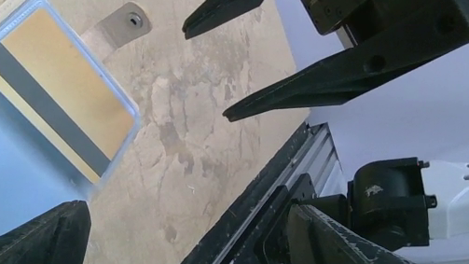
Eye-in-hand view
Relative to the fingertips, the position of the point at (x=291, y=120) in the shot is higher.
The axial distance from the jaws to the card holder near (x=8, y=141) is 5 cm.
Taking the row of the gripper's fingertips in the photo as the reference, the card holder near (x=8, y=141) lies above it.
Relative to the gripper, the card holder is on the left.
